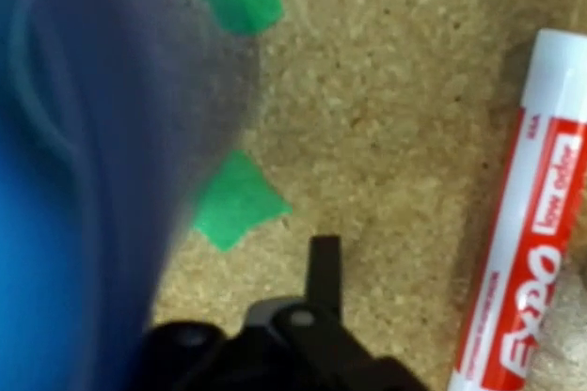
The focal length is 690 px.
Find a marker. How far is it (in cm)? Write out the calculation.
Position in the image: (536, 225)
Endpoints: (494, 219), (569, 240)
Span in the image = √((569 − 494)² + (240 − 219)²) = 78 px
True span ≈ 1.6 cm
Depth = focal length × true span / span in the image = 690 × 1.6 / 78 = 14.2 cm
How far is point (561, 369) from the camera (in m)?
0.17
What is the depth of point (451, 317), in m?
0.17
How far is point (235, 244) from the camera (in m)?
0.17
